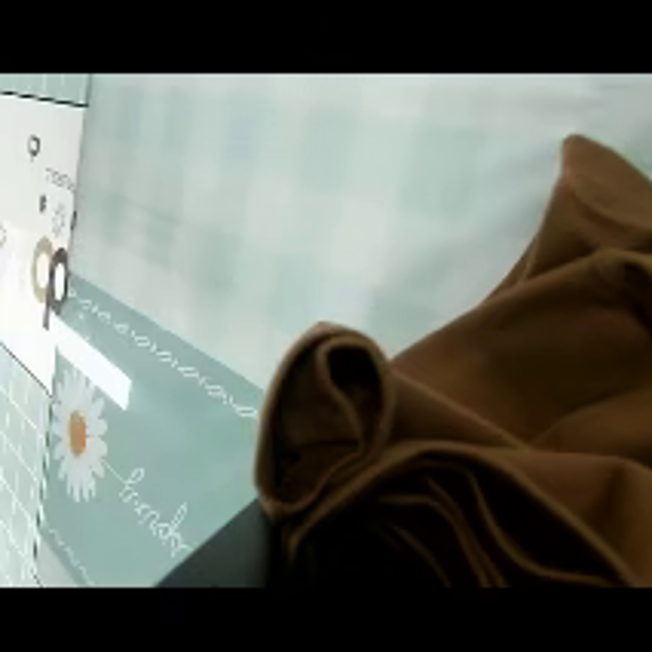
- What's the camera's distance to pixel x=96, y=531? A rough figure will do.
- Depth: 0.60 m.
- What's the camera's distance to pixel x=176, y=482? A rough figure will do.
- Depth: 0.50 m.
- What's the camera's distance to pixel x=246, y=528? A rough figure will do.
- Depth: 0.16 m.
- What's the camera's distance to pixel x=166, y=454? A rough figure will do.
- Depth: 0.51 m.
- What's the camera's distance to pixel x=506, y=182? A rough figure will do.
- Depth: 0.29 m.
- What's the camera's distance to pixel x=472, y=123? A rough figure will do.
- Depth: 0.30 m.
